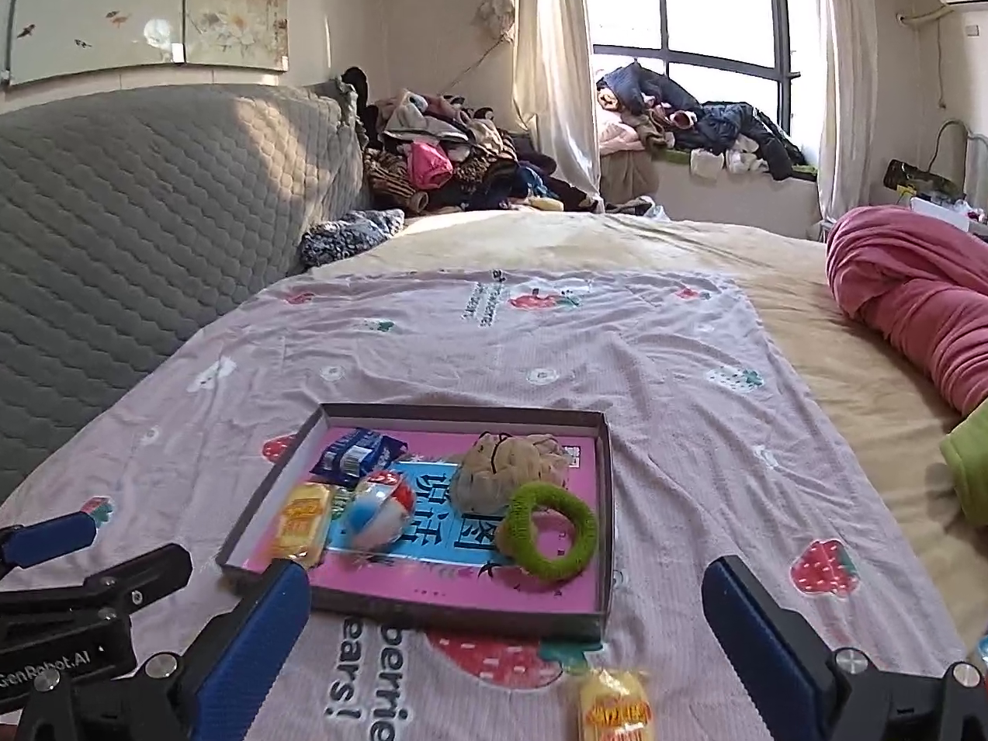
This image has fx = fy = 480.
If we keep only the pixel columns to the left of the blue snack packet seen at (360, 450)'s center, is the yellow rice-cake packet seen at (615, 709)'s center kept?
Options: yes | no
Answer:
no
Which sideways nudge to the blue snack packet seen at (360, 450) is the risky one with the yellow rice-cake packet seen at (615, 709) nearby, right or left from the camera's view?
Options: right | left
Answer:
right
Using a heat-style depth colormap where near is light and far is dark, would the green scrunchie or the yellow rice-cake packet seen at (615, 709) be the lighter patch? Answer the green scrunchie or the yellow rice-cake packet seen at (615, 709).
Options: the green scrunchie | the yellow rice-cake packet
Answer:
the yellow rice-cake packet
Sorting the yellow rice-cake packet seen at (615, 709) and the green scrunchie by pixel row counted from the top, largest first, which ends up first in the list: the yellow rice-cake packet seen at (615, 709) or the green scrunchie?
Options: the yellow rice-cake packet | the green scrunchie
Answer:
the yellow rice-cake packet
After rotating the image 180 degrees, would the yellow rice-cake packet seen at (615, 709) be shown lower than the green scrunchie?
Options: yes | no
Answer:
no
